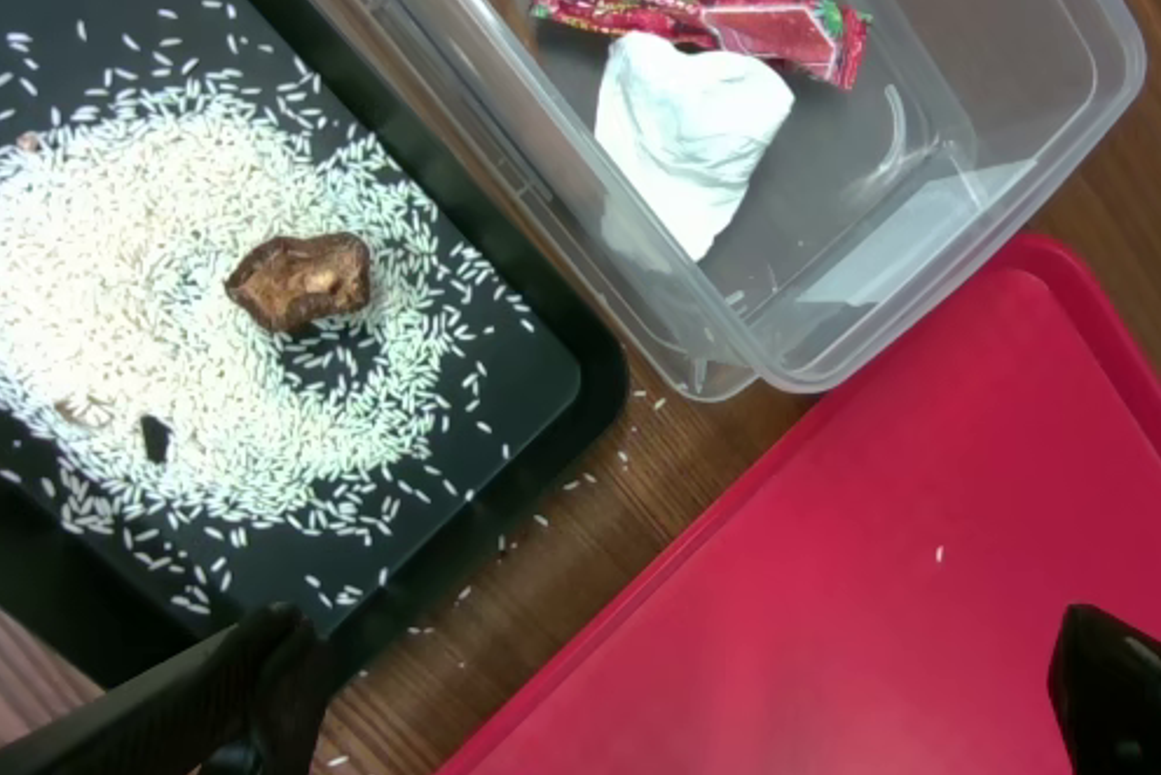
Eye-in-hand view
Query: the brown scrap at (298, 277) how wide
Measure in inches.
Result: 1.2 in
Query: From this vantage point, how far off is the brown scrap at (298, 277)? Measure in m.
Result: 0.252 m
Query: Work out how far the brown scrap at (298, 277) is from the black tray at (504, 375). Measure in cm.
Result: 7.9 cm
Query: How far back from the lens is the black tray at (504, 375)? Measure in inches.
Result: 11.6 in
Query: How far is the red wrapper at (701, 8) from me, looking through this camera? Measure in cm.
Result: 29.9 cm
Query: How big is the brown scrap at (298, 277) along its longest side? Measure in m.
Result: 0.045 m
